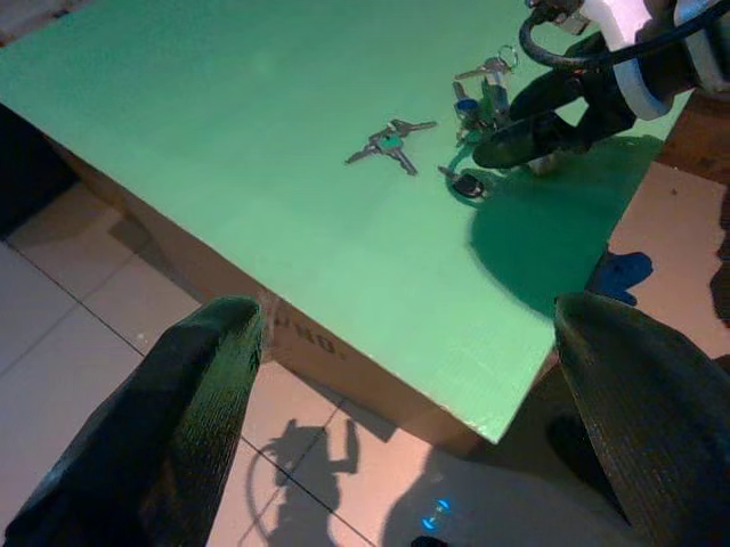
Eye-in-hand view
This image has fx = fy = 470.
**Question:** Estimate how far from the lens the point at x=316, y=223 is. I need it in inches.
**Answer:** about 13.6 inches

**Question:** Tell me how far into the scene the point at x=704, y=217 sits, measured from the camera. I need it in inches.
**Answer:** about 36.9 inches

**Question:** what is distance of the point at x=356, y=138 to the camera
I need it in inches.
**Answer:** about 15.4 inches

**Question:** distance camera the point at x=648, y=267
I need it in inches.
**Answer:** about 33.9 inches

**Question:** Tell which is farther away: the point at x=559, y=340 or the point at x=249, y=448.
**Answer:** the point at x=249, y=448

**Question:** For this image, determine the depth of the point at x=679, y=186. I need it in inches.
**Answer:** about 38.6 inches

